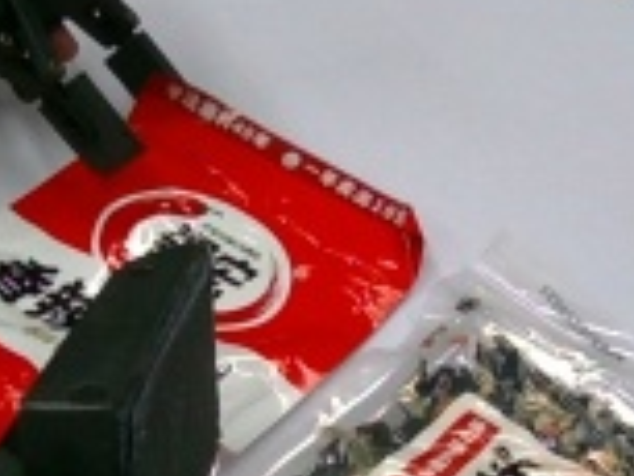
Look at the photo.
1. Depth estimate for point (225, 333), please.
34.2 cm.
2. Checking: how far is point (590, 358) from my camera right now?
33.3 cm.
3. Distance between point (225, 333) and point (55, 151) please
13.4 cm.
